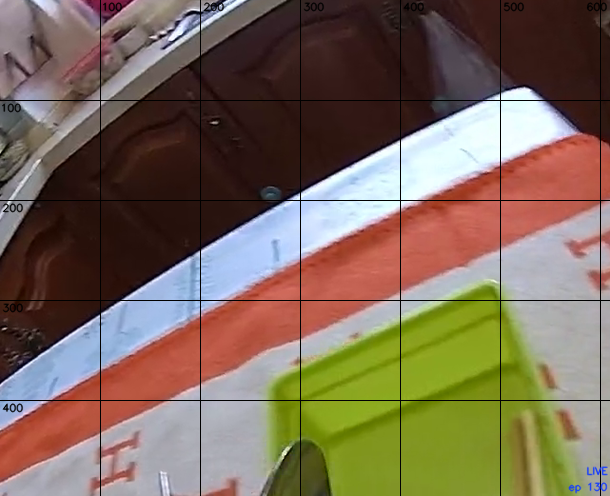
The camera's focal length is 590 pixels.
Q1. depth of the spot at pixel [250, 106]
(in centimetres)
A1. 103.3 centimeters

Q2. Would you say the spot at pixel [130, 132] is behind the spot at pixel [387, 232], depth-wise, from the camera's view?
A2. yes

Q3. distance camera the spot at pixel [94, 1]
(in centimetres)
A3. 142.8 centimeters

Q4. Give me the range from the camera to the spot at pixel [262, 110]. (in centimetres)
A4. 103.7 centimeters

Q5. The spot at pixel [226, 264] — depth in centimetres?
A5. 49.6 centimeters

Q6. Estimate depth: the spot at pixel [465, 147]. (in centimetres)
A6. 42.9 centimeters

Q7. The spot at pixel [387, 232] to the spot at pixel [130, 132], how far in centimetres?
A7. 78.3 centimeters

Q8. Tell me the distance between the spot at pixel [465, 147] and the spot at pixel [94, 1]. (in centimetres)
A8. 134.9 centimeters

